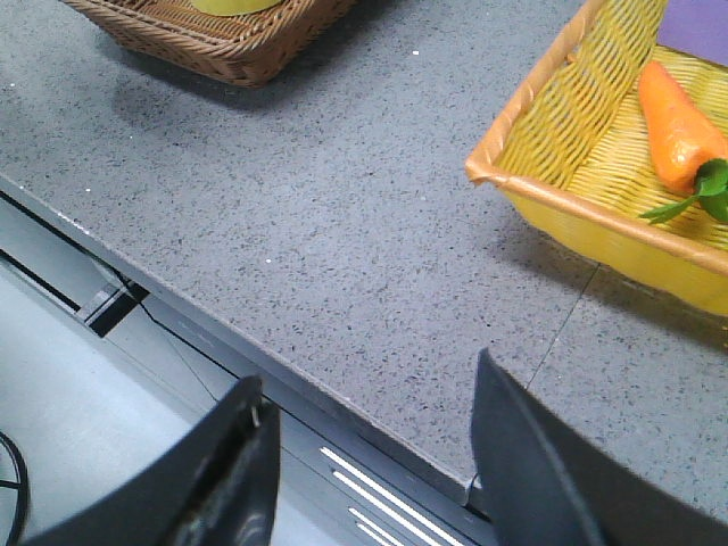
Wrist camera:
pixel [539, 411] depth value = 3.6 in
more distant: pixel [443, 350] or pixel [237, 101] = pixel [237, 101]
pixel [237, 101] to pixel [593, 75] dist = 10.9 in
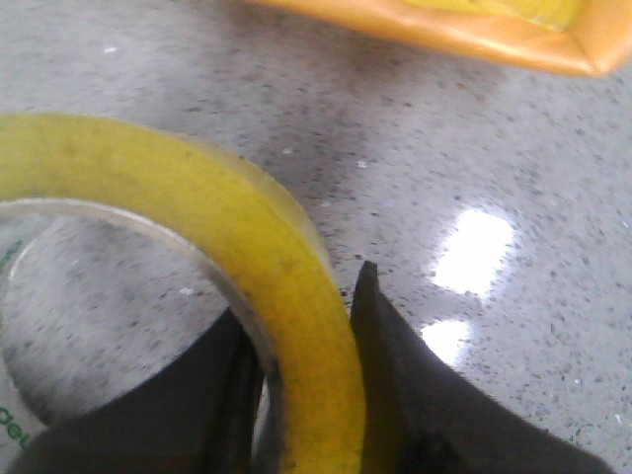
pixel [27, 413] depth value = 9.2 in
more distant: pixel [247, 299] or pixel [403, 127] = pixel [403, 127]
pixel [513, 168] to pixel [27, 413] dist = 9.9 in
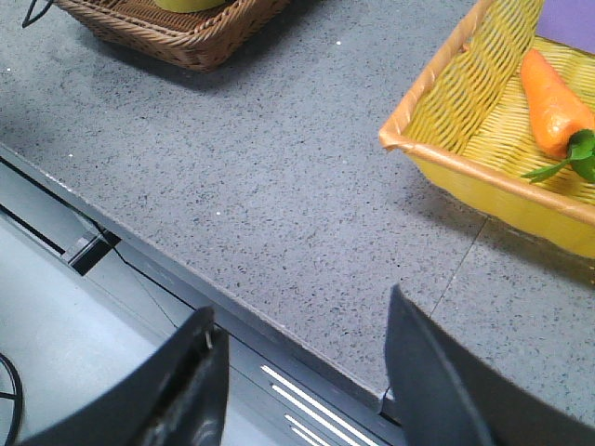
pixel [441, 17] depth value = 19.7 in
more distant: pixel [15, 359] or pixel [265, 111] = pixel [15, 359]
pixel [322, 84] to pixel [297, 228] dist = 6.8 in
